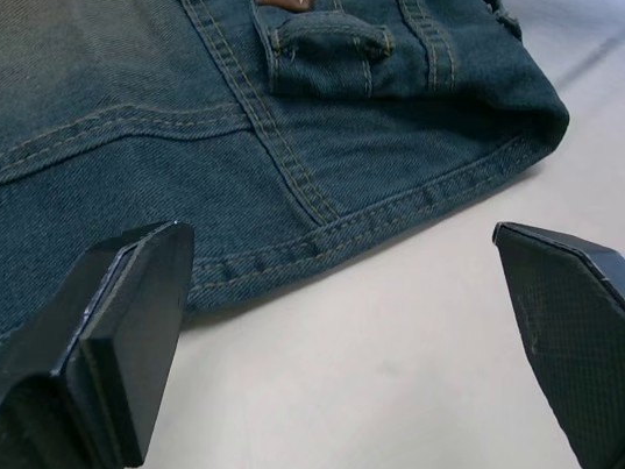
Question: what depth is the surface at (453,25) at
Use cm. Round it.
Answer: Around 21 centimetres.

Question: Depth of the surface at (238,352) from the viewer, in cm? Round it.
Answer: Around 15 centimetres.

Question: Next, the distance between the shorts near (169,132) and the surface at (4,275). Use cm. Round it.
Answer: Around 7 centimetres.

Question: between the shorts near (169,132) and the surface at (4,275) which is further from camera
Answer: The shorts near (169,132).

